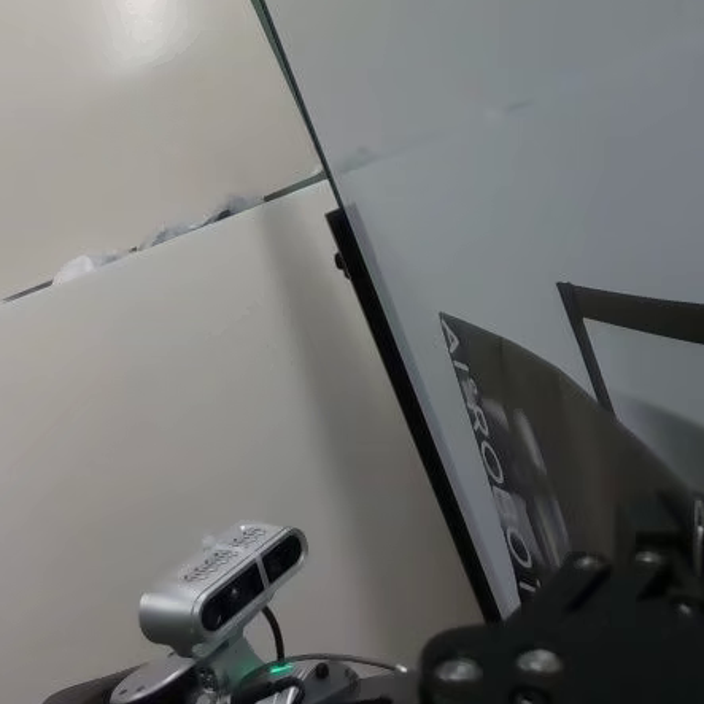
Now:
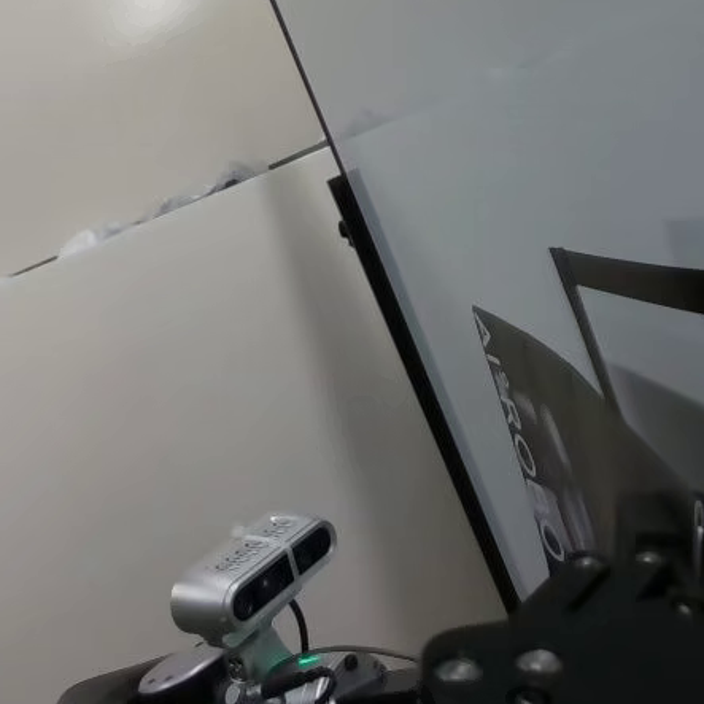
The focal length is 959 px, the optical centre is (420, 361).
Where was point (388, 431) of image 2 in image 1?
[377, 458]
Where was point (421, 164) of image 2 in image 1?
[426, 200]
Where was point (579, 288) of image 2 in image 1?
[584, 320]
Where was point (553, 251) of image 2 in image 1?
[560, 286]
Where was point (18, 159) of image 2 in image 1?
[15, 186]
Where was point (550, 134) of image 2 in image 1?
[562, 176]
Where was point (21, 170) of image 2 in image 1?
[18, 197]
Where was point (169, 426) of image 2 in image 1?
[160, 451]
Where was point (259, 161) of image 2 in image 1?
[254, 193]
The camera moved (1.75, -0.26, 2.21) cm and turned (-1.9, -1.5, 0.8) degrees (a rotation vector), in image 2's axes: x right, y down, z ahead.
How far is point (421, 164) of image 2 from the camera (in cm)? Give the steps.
Match in image 1: (426, 200)
Lens distortion: small
Corrected for the turn = (426, 200) rotated by (1.9, 1.5, -0.8) degrees = (449, 167)
Parallax in x = 449 - 421 = 28 px
Pixels from centre = 449 - 420 = 29 px
Depth = (focal length * move right - pixels from centre * move ahead) / parallax = (959 * 1.75 - 29 * 2.21) / 28 = (1678.25 - 64.09) / 28 = 1614.16 / 28 = 57.6 cm
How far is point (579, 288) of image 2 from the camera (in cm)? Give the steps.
Match in image 1: (584, 320)
Lens distortion: small
Corrected for the turn = (584, 320) rotated by (1.9, 1.5, -0.8) degrees = (610, 285)
Parallax in x = 610 - 579 = 31 px
Pixels from centre = 610 - 420 = 190 px
Depth = (focal length * move right - pixels from centre * move ahead) / parallax = (959 * 1.75 - 190 * 2.21) / 31 = (1678.25 - 419.9) / 31 = 1258.35 / 31 = 40.6 cm
